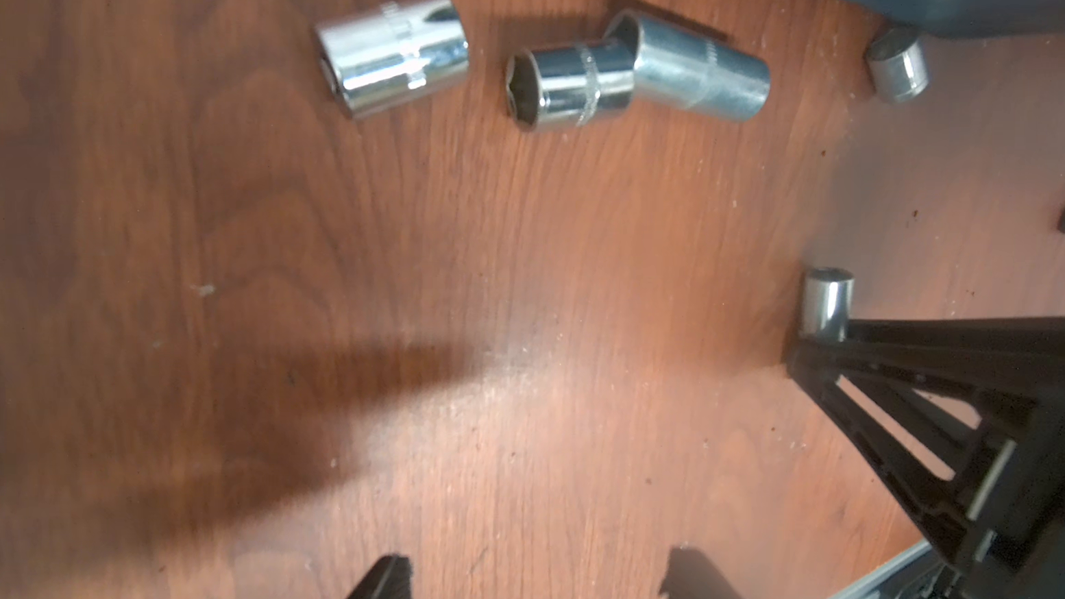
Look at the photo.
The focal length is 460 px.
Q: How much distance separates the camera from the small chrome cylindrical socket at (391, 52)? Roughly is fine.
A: 8 cm
